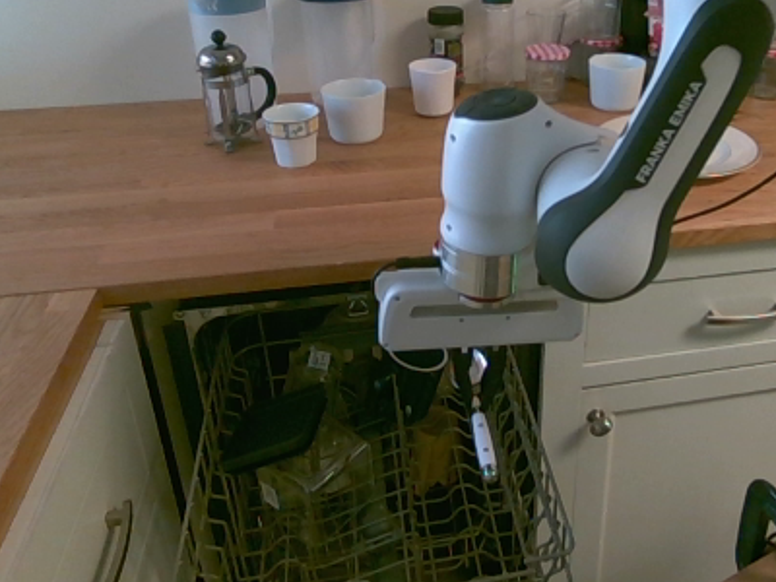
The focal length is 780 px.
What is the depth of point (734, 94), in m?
0.541
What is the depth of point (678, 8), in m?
0.549
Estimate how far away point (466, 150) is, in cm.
64.2
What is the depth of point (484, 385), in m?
0.791
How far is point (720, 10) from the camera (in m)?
0.526
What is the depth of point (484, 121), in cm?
63.1
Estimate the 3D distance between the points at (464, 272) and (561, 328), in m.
0.132
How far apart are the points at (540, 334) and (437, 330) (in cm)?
10.1
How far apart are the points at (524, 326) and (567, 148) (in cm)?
19.6
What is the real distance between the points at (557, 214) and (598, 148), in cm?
9.7
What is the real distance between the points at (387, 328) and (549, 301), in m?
0.157
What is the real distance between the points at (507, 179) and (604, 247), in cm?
11.2
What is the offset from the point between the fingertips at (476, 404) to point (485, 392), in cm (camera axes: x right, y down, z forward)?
1.0, -1.8, -2.1
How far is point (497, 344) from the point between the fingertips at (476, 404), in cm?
9.1
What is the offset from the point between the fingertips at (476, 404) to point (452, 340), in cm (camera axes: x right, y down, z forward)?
-2.2, -8.2, -6.9
